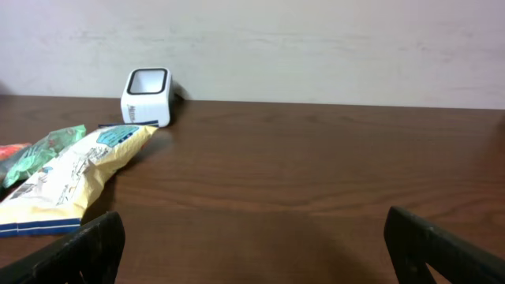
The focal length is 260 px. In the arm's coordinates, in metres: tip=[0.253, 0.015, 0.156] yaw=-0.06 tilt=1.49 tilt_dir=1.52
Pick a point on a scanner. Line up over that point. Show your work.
Scanner: at (146, 96)
Where the gripper would land: below the image
Error right in the image ~ -0.195 m
Error up in the image ~ 0.378 m
Image right, in the arm's axes = (cos(yaw), sin(yaw)) = (cos(-0.06), sin(-0.06)) = (0.998, -0.060)
Image up, in the arm's axes = (-sin(yaw), cos(yaw)) = (0.060, 0.998)
Move = error right * image right + error up * image up = -0.195 * (0.998, -0.060) + 0.378 * (0.060, 0.998) = (-0.172, 0.389) m
New position = tip + move = (0.253, 0.015) + (-0.172, 0.389) = (0.081, 0.404) m
Length of the move = sqrt((-0.172)**2 + 0.389**2) = 0.425 m
Lined up before moving (within 0.02 m)? 0.425 >= 0.02, so no
